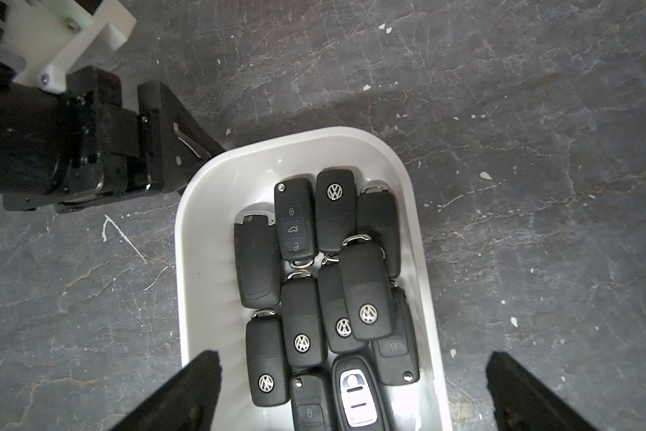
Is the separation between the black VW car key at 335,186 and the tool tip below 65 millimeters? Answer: no
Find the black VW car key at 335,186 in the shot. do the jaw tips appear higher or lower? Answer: lower
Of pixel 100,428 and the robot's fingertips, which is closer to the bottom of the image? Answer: pixel 100,428
